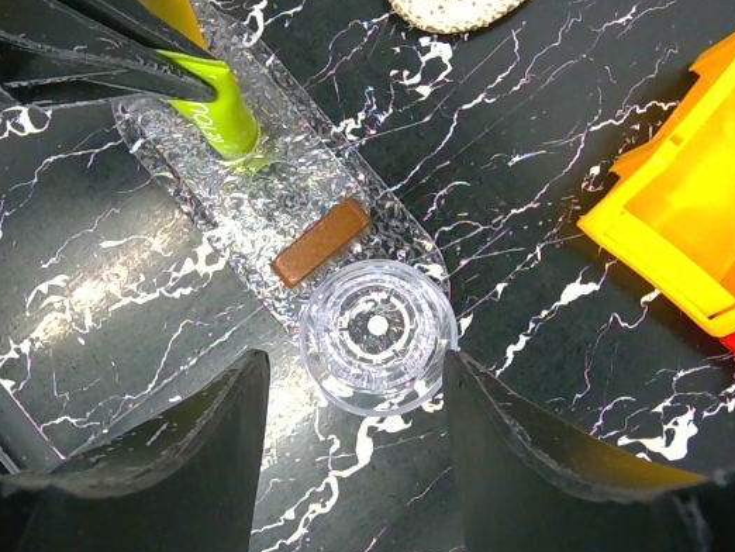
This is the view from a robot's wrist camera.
[request] Need depth of point (279, 500) from the camera. No need to be exact.
[reply] roughly 38 cm
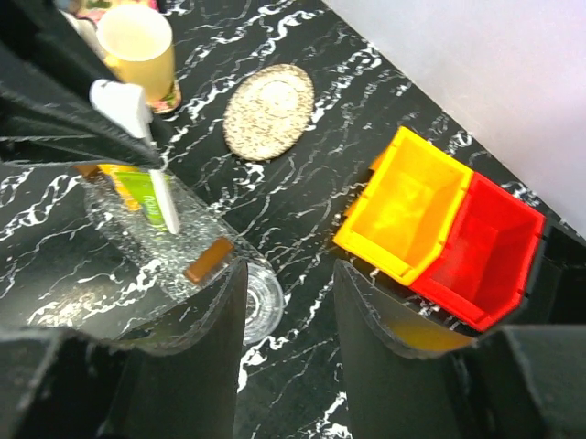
[request] Need depth of point (215, 290) from the camera. No need to be exact.
[reply] roughly 11 cm
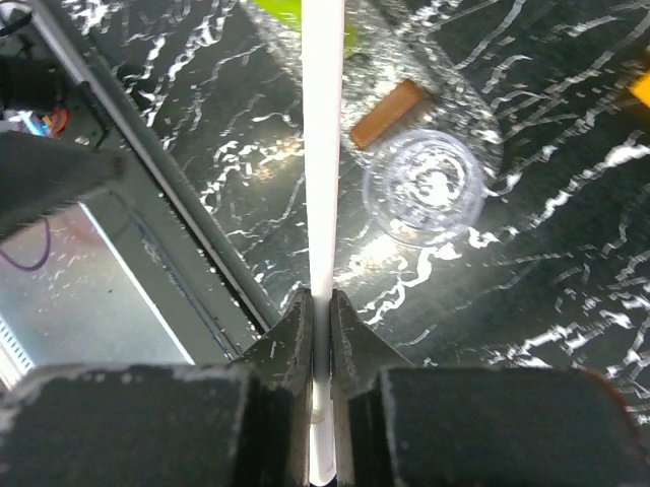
[request] Need depth of point (629, 361) from the camera. No need to be exact.
[reply] roughly 34 cm
